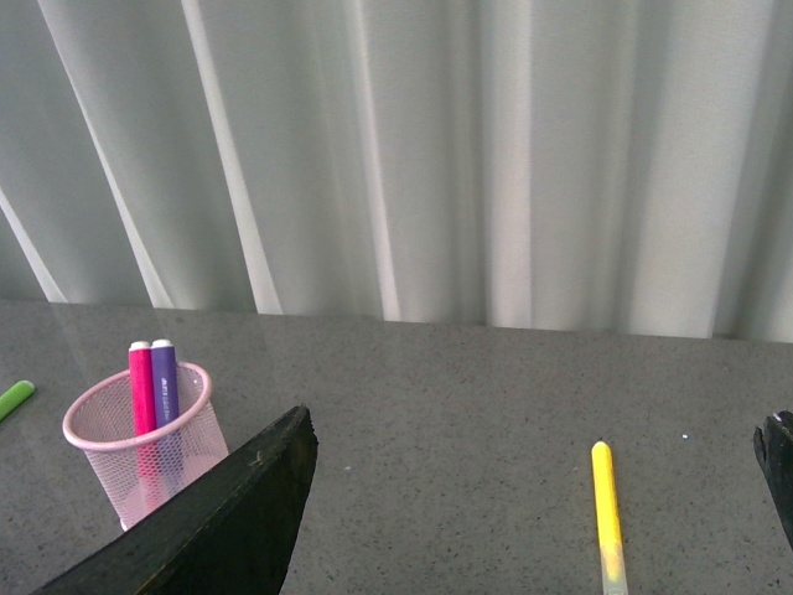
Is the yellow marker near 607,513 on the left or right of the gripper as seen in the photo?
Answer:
Right.
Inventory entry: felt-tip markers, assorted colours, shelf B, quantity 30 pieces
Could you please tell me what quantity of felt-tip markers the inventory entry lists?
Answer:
The inventory entry lists 30 pieces.
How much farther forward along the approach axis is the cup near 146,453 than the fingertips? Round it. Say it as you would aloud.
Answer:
Eighteen centimetres.
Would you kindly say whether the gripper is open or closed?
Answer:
The gripper is open.
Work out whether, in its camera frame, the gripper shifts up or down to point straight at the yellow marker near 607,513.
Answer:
Down.
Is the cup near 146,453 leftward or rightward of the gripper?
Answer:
Left.
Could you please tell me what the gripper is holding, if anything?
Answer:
The gripper isn't holding anything.
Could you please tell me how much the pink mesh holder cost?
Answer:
I'm afraid the photo can't show how much the pink mesh holder cost.
